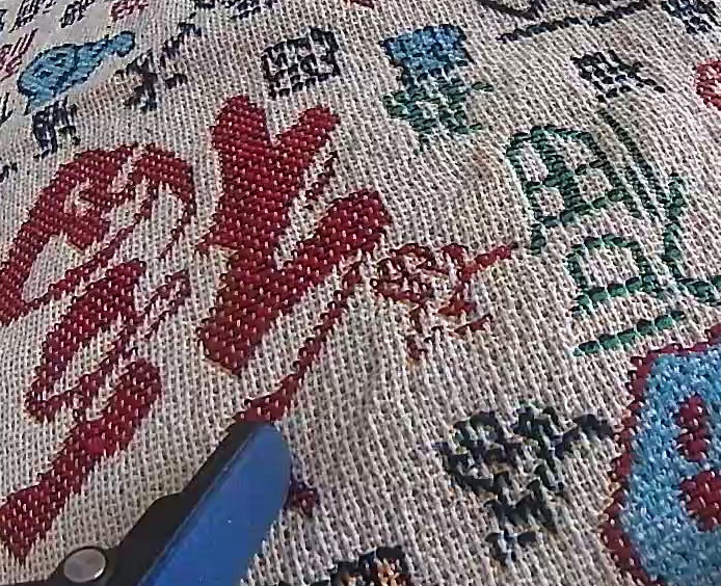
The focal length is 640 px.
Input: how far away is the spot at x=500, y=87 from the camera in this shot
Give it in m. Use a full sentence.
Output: The spot at x=500, y=87 appears at a camera distance of 0.159 m.
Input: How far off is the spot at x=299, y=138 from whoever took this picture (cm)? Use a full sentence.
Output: The depth of the spot at x=299, y=138 is 16.8 cm.
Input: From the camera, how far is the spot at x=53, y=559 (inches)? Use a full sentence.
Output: The spot at x=53, y=559 sits 4.8 in from the camera.
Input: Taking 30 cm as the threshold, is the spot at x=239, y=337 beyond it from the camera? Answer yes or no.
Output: No
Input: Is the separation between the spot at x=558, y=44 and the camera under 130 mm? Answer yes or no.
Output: No
